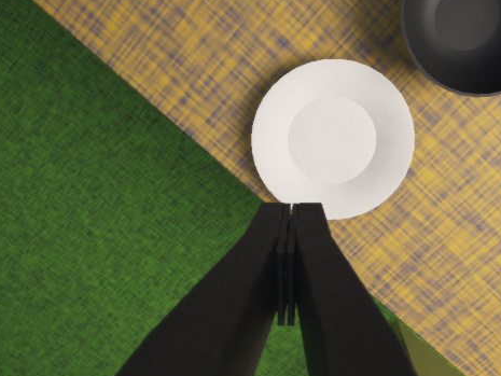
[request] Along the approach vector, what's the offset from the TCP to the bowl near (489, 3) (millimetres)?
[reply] approx. 259 mm
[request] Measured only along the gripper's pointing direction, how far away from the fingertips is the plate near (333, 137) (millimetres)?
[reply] approx. 257 mm
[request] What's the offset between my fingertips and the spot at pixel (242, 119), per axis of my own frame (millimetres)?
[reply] 66 mm left, 9 mm up and 262 mm forward
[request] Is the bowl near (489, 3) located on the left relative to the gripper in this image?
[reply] no
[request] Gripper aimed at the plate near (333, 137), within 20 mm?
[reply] no
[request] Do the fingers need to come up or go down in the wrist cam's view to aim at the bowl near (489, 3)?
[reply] up
